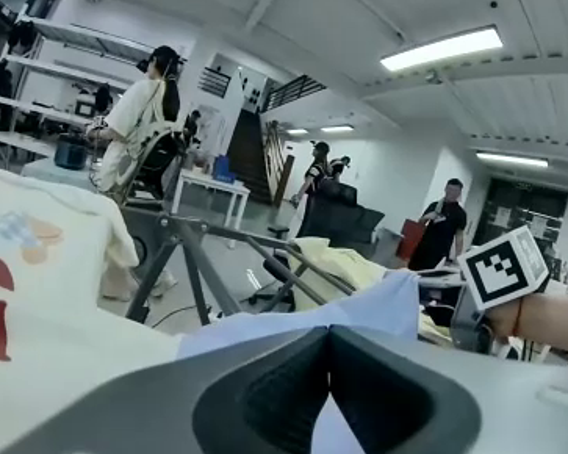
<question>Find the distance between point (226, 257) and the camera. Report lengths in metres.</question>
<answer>2.62 metres.</answer>
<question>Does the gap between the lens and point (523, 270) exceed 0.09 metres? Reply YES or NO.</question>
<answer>YES.</answer>
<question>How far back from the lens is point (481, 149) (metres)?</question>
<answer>3.14 metres.</answer>
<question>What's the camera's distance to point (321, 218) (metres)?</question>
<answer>1.91 metres.</answer>
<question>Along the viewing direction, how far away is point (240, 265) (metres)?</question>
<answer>2.53 metres.</answer>
